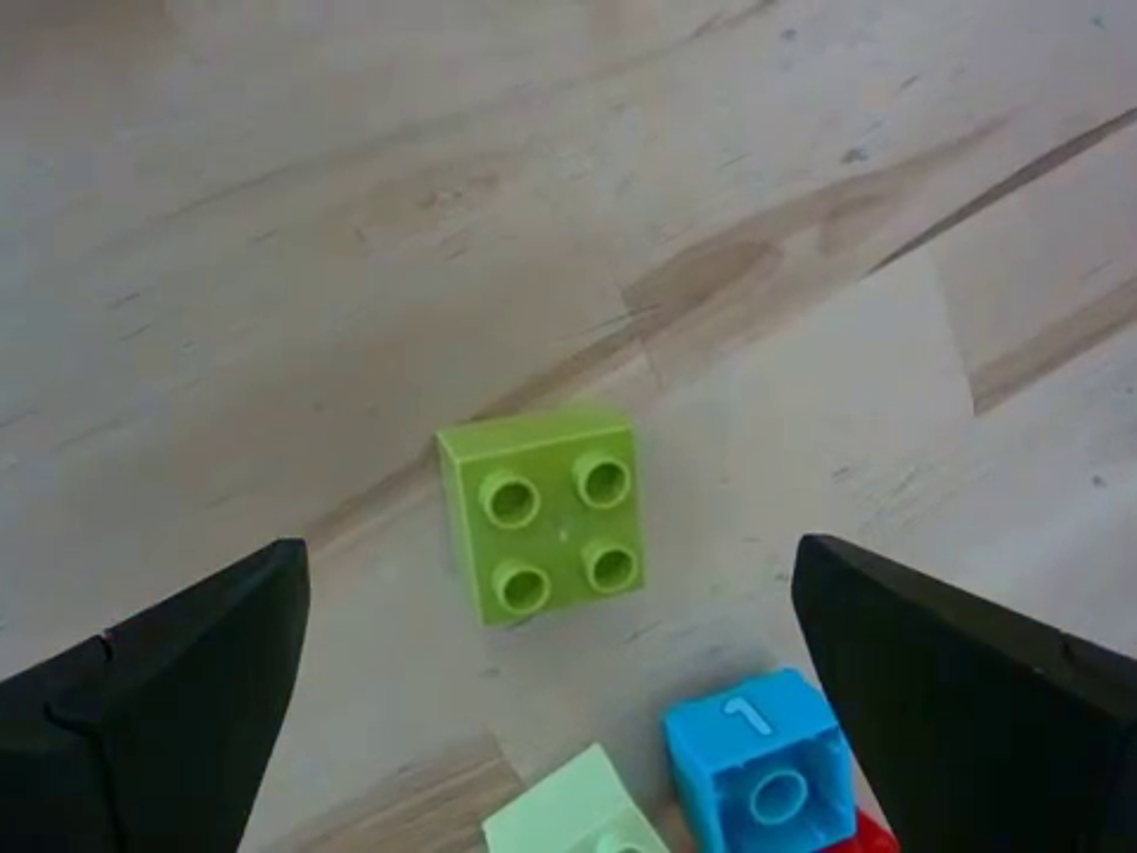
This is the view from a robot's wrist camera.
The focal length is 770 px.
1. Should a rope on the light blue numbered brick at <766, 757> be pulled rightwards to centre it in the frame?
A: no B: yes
A
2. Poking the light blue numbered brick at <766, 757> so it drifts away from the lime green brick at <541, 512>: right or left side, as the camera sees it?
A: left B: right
A
